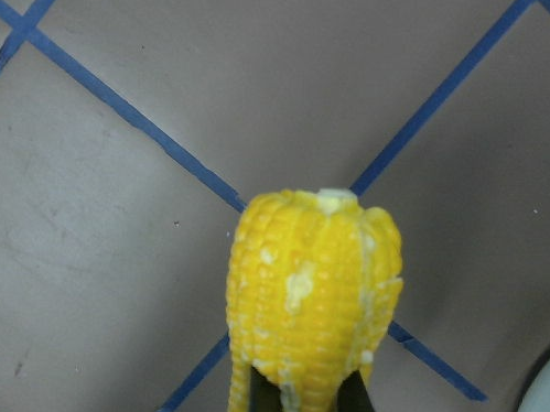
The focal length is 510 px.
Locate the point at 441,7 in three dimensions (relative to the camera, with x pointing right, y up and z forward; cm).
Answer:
(10.9, 13.1, 34.0)

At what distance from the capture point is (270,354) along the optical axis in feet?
0.45

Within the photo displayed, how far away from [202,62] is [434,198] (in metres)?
0.18

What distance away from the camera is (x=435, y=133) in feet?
1.16

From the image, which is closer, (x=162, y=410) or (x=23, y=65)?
(x=23, y=65)

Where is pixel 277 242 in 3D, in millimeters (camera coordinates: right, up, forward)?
(1, -10, 135)

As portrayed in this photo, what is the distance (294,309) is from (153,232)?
237 mm

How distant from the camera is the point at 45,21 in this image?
324mm

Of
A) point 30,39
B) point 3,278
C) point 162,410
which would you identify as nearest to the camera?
point 30,39

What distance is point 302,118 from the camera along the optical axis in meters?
0.35

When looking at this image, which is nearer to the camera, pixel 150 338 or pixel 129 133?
pixel 129 133

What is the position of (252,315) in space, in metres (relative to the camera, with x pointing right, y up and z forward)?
(-0.006, -0.030, 0.137)

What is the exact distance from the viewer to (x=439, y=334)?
37.8cm

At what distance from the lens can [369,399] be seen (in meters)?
0.14

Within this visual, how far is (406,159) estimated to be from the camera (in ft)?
1.17

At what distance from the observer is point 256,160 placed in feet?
1.14

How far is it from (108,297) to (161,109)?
13.6cm

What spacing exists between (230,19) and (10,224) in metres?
0.20

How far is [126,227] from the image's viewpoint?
0.35 m

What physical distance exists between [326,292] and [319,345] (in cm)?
1.4

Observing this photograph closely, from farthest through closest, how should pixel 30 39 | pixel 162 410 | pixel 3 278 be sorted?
pixel 162 410 → pixel 3 278 → pixel 30 39

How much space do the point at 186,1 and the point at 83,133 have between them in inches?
4.31
